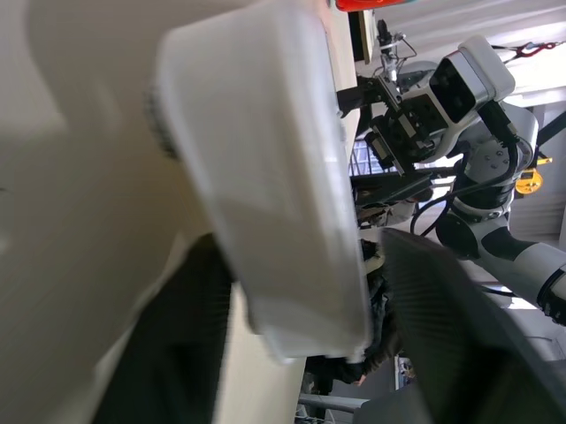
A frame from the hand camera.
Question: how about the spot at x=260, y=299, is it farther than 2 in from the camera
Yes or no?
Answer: Yes

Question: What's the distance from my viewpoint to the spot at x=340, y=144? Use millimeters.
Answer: Close to 68 mm.

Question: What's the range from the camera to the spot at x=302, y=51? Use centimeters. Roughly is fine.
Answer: The spot at x=302, y=51 sits about 6 cm away.

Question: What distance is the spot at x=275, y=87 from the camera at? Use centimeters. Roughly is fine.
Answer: Roughly 6 cm from the viewpoint.

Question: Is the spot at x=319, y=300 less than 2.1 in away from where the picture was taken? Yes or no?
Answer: No

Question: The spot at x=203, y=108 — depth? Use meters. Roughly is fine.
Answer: I'd estimate 0.06 m.

